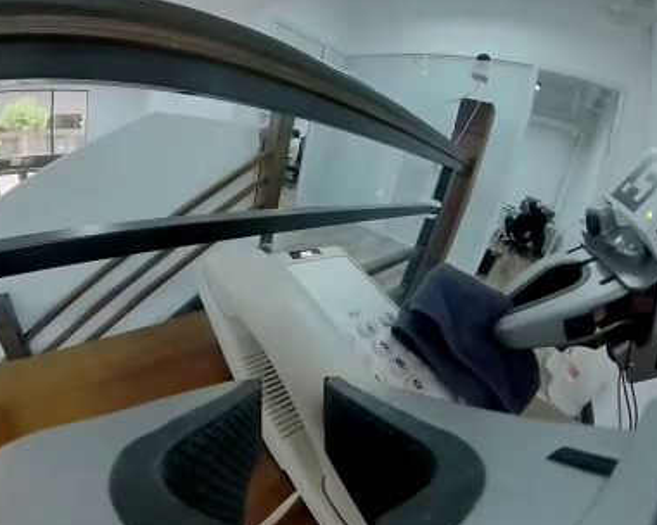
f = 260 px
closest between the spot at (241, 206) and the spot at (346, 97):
The spot at (346, 97)
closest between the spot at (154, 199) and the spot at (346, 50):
The spot at (154, 199)
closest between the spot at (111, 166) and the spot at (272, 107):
The spot at (272, 107)
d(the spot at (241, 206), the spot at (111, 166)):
1.03m
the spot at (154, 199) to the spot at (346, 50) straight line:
4.12m
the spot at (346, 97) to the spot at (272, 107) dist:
0.12m
